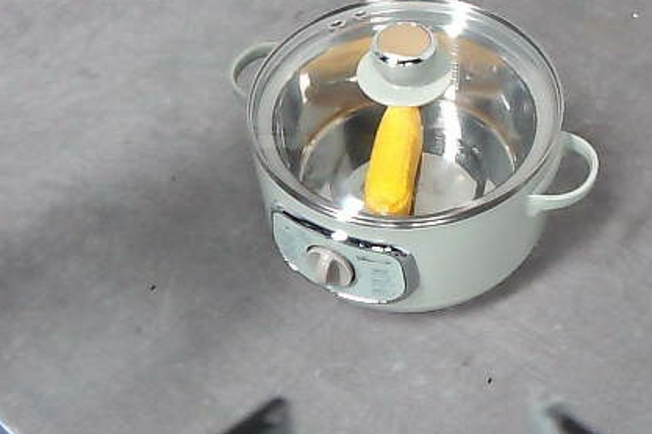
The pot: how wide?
Approx. 23.6 cm

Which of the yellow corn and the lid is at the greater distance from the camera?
The yellow corn

